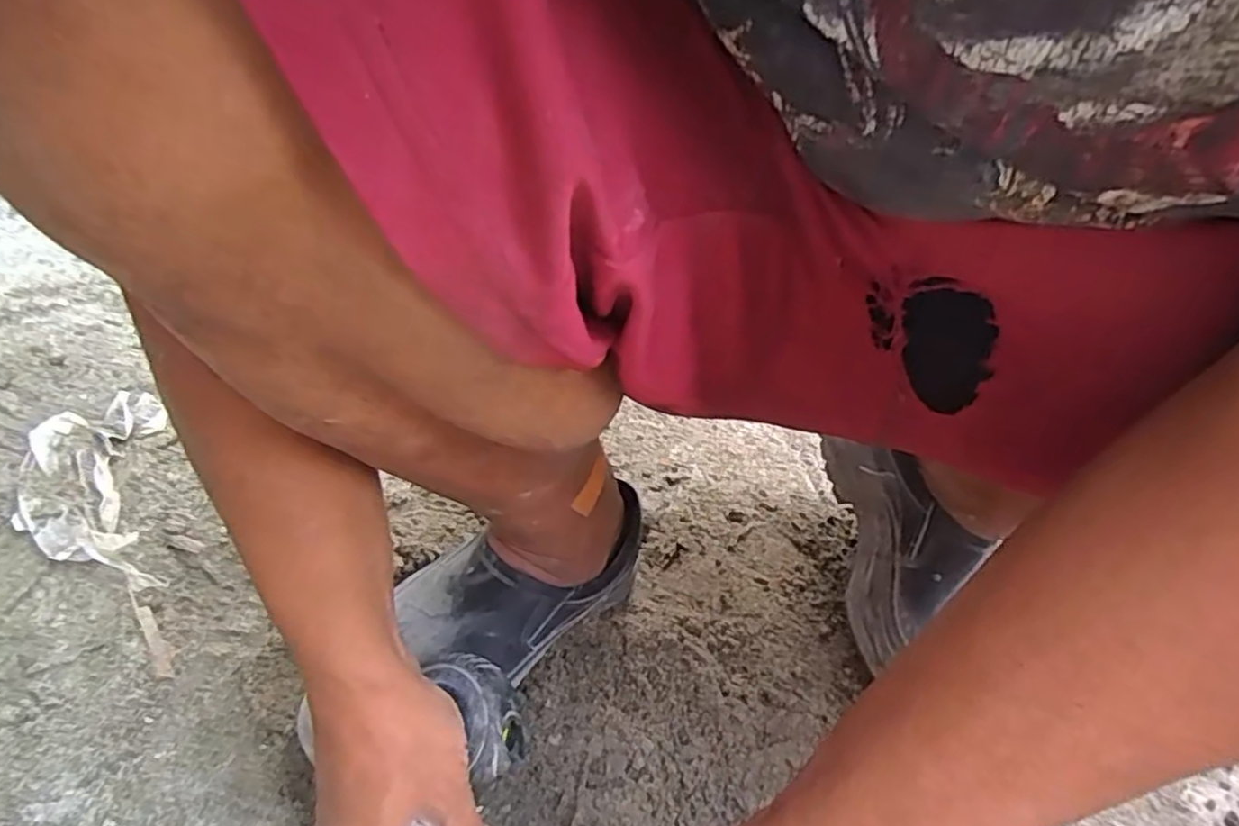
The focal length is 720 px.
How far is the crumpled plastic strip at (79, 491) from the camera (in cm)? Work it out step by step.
Opposite edges: (134, 392), (134, 590)
True span ≈ 14.3 cm
Span in the image = 590 - 392 = 198 px
Depth = focal length · true span / span in the image = 720 · 14.3 / 198 = 52.0 cm
